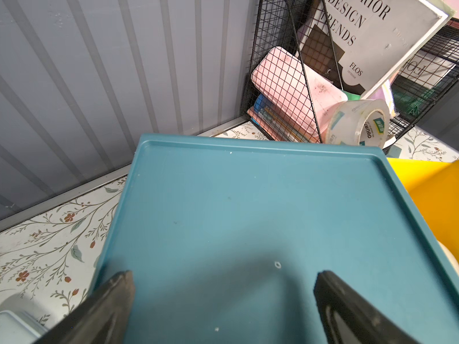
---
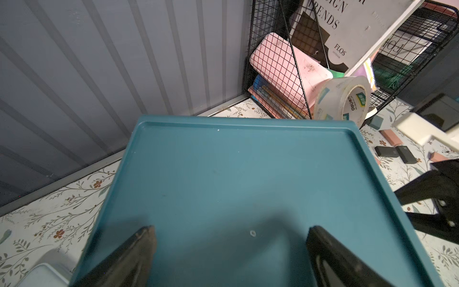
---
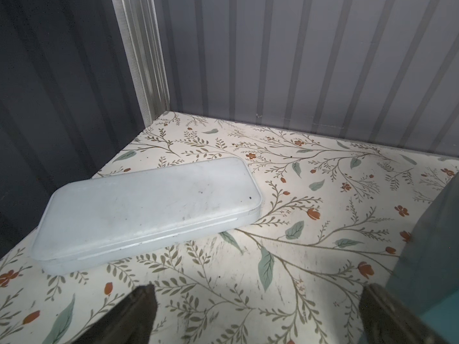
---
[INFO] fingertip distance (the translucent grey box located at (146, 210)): 15.4 cm.
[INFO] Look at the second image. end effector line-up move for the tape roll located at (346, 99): 21.2 cm to the right, 2.2 cm up.
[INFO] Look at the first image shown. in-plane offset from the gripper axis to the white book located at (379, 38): 23.9 cm to the right, 12.5 cm up.
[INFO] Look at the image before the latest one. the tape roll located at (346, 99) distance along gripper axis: 23.0 cm.
